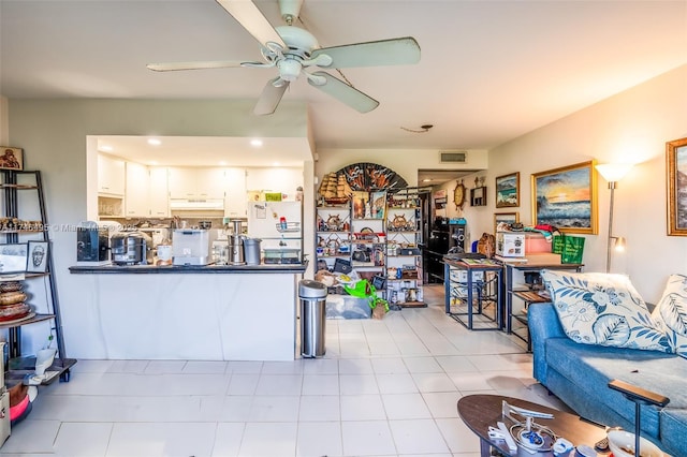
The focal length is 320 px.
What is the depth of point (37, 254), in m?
2.908
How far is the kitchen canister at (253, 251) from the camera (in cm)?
308.4
